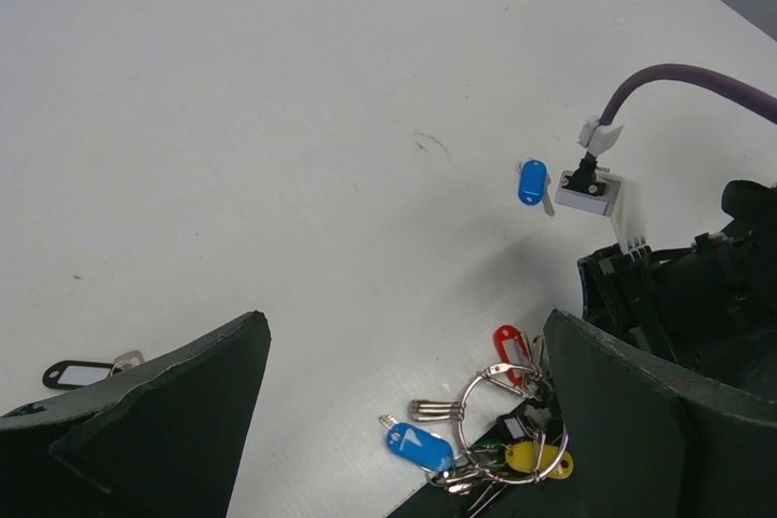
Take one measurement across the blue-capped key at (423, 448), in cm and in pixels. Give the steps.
True span ≈ 4.9 cm
Endpoints: (388, 431), (452, 462)
Apparent span = √((452 − 388)² + (462 − 431)²) = 71 px
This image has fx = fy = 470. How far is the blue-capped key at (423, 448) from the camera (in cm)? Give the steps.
Depth = focal length × true span ÷ apparent span = 470 × 4.9 ÷ 71 = 32.4 cm
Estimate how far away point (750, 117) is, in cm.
51.9
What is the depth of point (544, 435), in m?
0.344
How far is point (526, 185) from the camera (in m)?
0.434
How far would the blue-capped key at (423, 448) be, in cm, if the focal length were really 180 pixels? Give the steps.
Depth = focal length × true span ÷ apparent span = 180 × 4.9 ÷ 71 = 12.4 cm
